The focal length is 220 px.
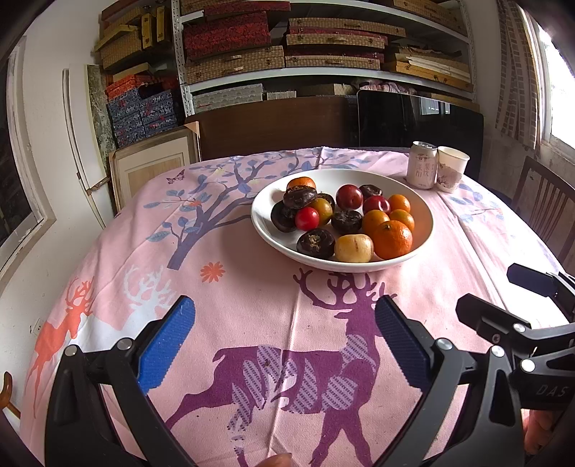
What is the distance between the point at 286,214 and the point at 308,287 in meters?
0.09

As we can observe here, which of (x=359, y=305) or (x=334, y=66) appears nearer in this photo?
(x=359, y=305)

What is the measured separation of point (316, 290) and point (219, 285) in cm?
10.8

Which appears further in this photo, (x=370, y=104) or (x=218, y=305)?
(x=370, y=104)

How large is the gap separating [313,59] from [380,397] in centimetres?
129.5

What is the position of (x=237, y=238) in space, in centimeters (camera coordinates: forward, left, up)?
(30.1, 6.5, -0.3)

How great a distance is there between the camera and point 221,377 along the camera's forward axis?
0.15 metres

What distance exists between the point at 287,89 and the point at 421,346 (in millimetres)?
1361

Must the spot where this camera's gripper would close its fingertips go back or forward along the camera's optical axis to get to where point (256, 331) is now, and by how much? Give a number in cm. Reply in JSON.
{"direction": "forward", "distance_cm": 6.0}

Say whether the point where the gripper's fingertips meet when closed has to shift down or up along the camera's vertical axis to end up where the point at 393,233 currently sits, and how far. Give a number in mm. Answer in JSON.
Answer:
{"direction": "up", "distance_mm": 38}

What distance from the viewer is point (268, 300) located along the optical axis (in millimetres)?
218

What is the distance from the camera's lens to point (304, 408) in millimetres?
129

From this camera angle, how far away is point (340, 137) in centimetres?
109.2

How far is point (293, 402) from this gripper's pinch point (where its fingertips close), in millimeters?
93

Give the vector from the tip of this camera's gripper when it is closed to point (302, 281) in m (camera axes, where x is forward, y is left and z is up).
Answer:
(0.102, -0.019, -0.013)

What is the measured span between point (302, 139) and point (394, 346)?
3.837 feet

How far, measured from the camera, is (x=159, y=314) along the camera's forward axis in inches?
8.12

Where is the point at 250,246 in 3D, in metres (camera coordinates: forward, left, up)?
(0.286, 0.044, -0.013)

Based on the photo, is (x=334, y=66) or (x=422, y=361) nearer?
(x=422, y=361)

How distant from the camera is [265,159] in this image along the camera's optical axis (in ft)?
1.82

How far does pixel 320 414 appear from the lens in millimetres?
124

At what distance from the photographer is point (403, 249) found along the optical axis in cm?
20.0

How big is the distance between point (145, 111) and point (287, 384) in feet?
4.99

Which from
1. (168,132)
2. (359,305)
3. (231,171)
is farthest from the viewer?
(168,132)

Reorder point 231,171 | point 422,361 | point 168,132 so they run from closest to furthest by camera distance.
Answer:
point 422,361 → point 231,171 → point 168,132

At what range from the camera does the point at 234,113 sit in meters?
1.03

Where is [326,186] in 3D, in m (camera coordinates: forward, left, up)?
(0.383, -0.075, 0.089)
